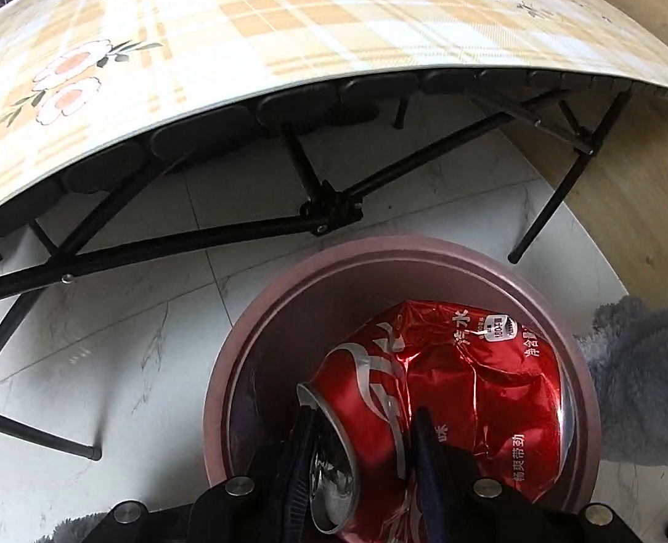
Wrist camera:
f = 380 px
[request] What's the distance to point (x=597, y=198) from the camera position? Round it. Tell me briefly.
[reply] Estimated at 69cm.
[request] Compute the norm of the vector from point (x=191, y=177) to point (x=65, y=442). Round it. Tell me briefly.
[reply] Around 55cm, point to point.
[request] Could you tell me how far apart point (x=641, y=413) and point (x=515, y=511) really are? Round it. Tell me briefly.
[reply] About 31cm apart.
[request] What's the distance from my viewpoint to point (x=65, y=442)? Round it. Tell me briefly.
[reply] Roughly 38cm from the viewpoint.
[request] Is it point (x=286, y=225) or point (x=515, y=511) that's closer to the camera? Tell me briefly.
[reply] It's point (x=515, y=511).
